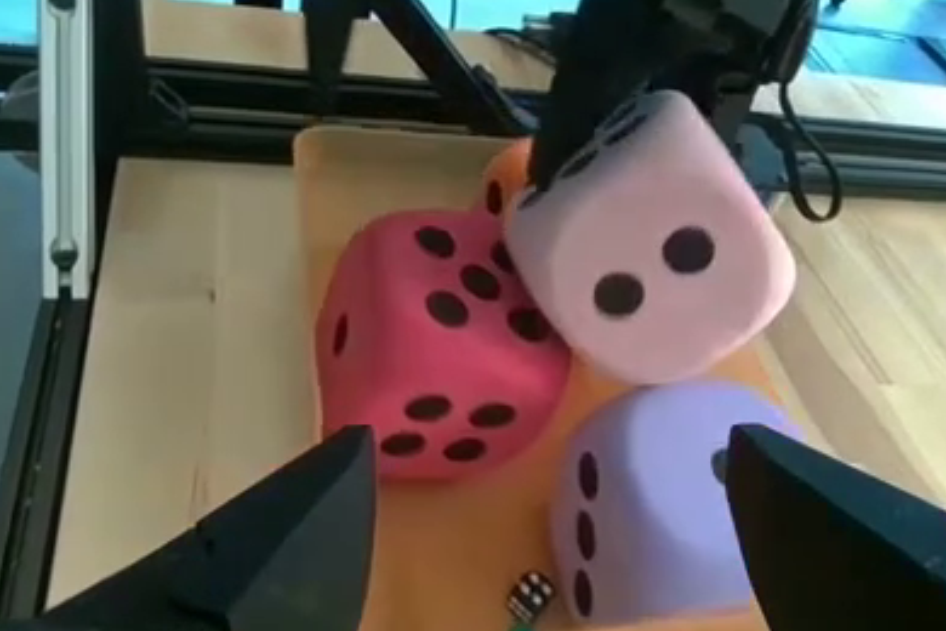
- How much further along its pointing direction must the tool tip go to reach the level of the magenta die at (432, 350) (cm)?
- 14.5 cm.
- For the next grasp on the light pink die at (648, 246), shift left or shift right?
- Right.
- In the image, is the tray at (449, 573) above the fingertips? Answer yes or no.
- No.
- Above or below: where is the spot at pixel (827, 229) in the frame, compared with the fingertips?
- Above.
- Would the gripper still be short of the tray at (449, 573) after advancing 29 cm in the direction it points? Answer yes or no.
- No.
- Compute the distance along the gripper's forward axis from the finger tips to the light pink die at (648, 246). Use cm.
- 14.3 cm.
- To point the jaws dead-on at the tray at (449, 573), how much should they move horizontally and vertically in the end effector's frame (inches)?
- Left by 1.1 in, down by 5.7 in.
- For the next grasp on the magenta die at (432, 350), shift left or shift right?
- Left.
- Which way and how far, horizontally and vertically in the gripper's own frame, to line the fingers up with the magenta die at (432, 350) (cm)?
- Left by 3.1 cm, down by 4.7 cm.
